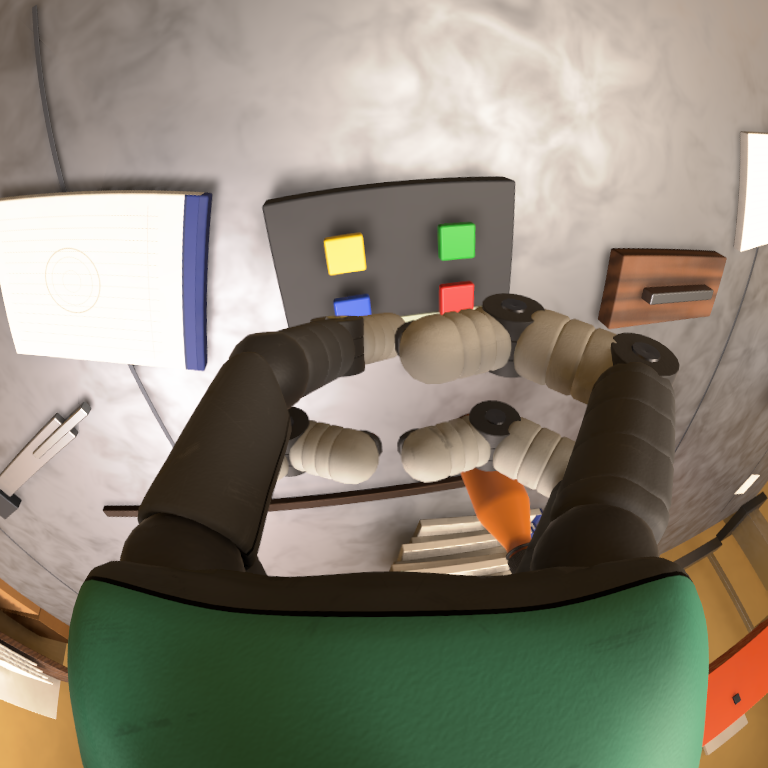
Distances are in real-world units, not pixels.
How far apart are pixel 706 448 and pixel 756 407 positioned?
0.168 m

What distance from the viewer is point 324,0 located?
166 mm

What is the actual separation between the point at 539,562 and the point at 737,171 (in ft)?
1.685

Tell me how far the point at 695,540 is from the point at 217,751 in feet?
11.031

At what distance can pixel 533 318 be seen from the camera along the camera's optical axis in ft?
0.281

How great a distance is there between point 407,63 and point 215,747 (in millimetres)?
311

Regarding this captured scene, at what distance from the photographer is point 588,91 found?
8.69 inches

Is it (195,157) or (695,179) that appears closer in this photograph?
(195,157)

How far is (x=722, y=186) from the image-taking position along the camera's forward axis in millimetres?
275

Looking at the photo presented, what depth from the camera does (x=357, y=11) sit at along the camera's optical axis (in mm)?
175

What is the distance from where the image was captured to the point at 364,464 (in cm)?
10.7

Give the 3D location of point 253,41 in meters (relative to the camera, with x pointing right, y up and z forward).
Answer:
(-0.087, 0.227, 0.177)

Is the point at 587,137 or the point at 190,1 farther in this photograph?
the point at 587,137

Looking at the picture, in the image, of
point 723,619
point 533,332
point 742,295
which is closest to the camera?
point 533,332

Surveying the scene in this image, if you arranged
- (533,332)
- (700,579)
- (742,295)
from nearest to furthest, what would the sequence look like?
(533,332) → (742,295) → (700,579)

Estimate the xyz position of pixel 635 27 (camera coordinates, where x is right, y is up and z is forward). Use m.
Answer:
(0.214, 0.303, 0.179)

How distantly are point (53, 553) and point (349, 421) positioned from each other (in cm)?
64.5

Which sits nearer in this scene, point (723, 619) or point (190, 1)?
point (190, 1)

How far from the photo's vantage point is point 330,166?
0.799 ft

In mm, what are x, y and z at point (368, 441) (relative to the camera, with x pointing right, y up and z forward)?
(-4, -17, 111)

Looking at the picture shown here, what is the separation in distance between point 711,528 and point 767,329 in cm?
285.1

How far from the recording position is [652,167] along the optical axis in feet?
0.864

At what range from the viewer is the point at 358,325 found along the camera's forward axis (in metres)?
0.111
